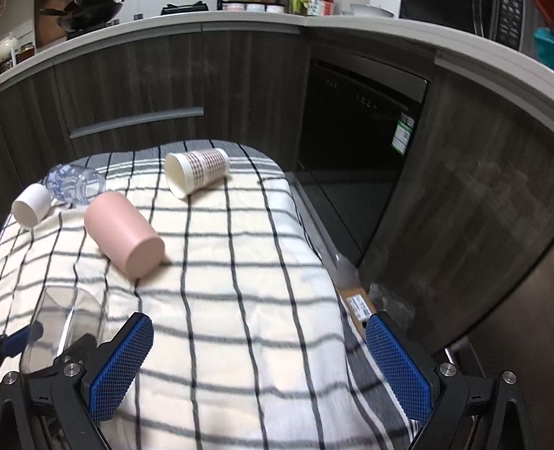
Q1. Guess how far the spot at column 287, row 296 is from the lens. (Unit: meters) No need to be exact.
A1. Approximately 0.28 m.

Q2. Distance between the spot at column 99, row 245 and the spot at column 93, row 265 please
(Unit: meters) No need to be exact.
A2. Close to 0.04 m.

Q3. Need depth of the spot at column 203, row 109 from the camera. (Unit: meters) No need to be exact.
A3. 0.91 m.

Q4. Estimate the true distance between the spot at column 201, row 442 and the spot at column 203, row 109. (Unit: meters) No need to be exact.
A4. About 1.02 m.

